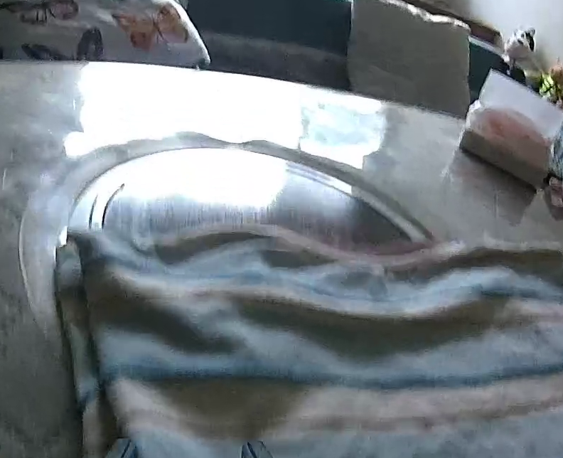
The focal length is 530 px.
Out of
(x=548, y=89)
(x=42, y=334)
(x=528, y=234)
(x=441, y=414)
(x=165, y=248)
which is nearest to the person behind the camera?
(x=42, y=334)

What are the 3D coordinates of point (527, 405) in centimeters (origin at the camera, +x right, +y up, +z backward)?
(14.5, -9.3, -26.9)

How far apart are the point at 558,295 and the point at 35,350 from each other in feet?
1.275

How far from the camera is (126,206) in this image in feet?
1.042

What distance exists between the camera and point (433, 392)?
0.844ft

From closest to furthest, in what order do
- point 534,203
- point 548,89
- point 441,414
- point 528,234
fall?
point 441,414
point 528,234
point 534,203
point 548,89

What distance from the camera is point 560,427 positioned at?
0.862 feet

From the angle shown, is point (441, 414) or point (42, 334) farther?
point (441, 414)

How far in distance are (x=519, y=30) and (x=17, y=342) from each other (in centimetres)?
291.9

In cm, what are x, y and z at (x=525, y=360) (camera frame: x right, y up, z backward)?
(15.9, -7.6, -30.6)

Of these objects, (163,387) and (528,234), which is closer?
(163,387)

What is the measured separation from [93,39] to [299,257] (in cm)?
128.4

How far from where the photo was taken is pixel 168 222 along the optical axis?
31.7cm

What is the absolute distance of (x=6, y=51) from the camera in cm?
126.5

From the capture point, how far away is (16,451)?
0.533 ft

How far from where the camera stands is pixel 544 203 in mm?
606

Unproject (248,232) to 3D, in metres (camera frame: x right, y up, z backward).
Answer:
(-0.021, -0.002, -0.333)

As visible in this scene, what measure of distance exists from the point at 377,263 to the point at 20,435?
247mm

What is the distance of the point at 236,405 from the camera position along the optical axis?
0.204m

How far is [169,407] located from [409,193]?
337 millimetres

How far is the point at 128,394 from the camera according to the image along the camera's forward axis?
184mm

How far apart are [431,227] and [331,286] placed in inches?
5.78

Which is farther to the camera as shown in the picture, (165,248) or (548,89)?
(548,89)
